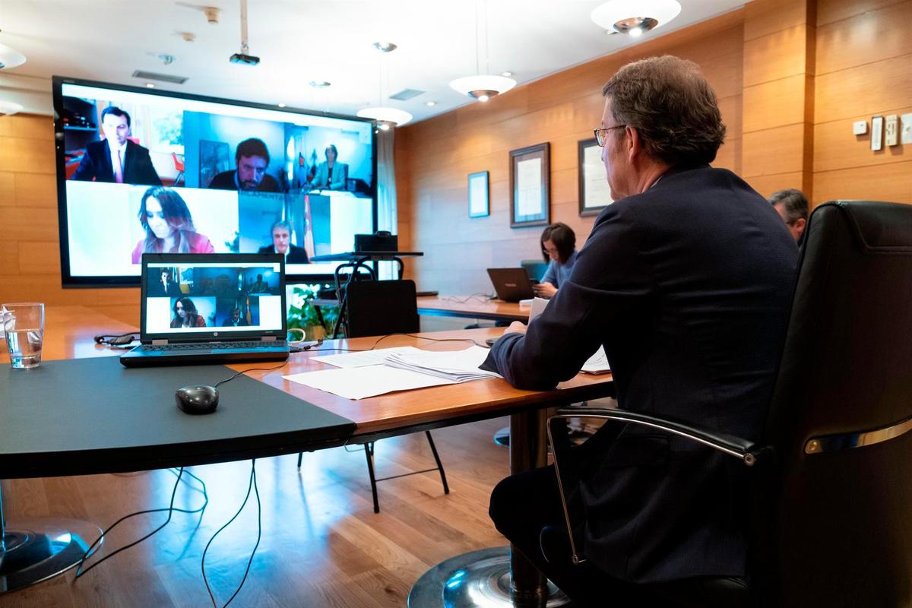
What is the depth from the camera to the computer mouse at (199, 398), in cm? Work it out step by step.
Opposite edges: (175, 399), (219, 399)
True size across the view ≈ 7.2 cm
Apparent size = 219 - 175 = 44 px
Focal length ≈ 620 px
Depth = focal length × true size / apparent size = 620 × 7.2 / 44 = 101.5 cm
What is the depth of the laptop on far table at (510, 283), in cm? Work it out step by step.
Opposite edges: (492, 284), (534, 284)
True size across the view ≈ 27.2 cm
Apparent size = 534 - 492 = 42 px
Depth = focal length × true size / apparent size = 620 × 27.2 / 42 = 401.5 cm
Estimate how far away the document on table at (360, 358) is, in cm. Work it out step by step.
Opposite edges: (317, 361), (421, 350)
True size across the view ≈ 28.0 cm
Apparent size = √((421 - 317)² + (361 - 350)²) = 105 px
Depth = focal length × true size / apparent size = 620 × 28.0 / 105 = 165.3 cm
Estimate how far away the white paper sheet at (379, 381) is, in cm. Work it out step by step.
Opposite edges: (285, 376), (453, 383)
True size across the view ≈ 35.8 cm
Apparent size = √((453 - 285)² + (383 - 376)²) = 168 px
Depth = focal length × true size / apparent size = 620 × 35.8 / 168 = 132.1 cm
